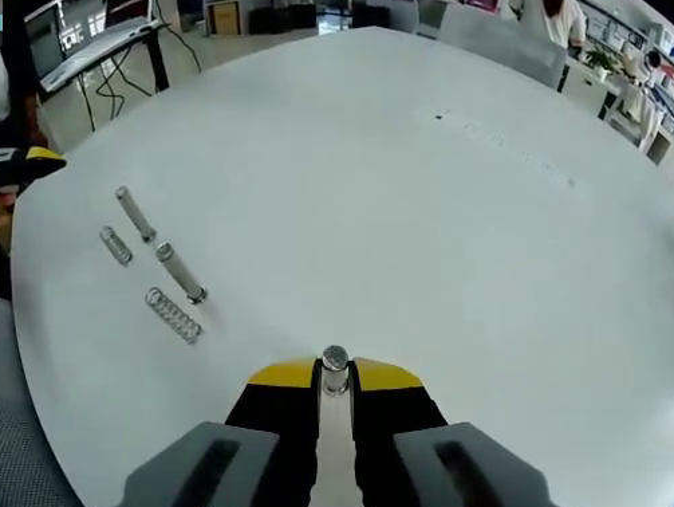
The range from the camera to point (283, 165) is 29.8cm.
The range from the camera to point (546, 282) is 21.1cm.
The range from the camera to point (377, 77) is 47.9cm.
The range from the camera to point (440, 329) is 18.5cm.
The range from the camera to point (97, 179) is 28.6cm.
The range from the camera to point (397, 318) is 19.1cm.
